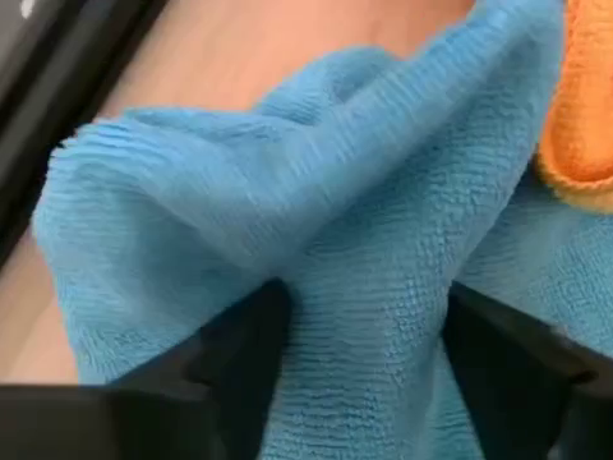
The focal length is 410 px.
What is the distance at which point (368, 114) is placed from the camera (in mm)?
84

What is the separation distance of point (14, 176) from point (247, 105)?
0.082 metres

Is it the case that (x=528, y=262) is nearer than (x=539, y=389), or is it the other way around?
(x=539, y=389)

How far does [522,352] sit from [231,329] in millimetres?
51

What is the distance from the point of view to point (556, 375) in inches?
2.30

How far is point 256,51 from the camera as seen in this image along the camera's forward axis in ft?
0.492

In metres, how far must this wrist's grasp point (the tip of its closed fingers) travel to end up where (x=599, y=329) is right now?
0.068

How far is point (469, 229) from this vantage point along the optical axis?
92mm

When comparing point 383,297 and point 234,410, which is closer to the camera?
point 234,410

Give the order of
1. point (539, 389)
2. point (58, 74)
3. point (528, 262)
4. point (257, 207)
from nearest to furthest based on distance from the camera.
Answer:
1. point (539, 389)
2. point (257, 207)
3. point (528, 262)
4. point (58, 74)

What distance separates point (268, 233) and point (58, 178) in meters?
0.050

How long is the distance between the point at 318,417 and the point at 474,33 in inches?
3.69

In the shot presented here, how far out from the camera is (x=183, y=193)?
3.53 inches

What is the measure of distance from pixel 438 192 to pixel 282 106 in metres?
0.043

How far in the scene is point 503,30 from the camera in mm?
78

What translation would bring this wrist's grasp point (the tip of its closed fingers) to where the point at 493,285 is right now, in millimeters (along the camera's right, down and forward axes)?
(37, -5, 5)

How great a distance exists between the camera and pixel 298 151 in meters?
0.088

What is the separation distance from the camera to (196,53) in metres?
0.153

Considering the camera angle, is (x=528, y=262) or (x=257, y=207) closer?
(x=257, y=207)

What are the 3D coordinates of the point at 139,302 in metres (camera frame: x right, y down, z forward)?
(-0.043, 0.019, 0.108)

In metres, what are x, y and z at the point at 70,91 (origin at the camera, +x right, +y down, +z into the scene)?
(-0.081, -0.048, 0.145)

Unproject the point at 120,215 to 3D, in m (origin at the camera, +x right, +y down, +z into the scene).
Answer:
(-0.043, -0.003, 0.097)

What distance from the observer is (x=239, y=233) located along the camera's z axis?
0.094 metres

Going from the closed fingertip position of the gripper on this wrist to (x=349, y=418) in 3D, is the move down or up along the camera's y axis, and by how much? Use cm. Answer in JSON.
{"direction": "down", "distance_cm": 2.7}

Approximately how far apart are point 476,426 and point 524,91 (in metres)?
0.071

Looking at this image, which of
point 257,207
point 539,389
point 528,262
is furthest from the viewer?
point 528,262

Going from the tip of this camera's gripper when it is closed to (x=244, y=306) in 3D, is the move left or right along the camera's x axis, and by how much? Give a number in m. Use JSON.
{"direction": "left", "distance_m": 0.028}
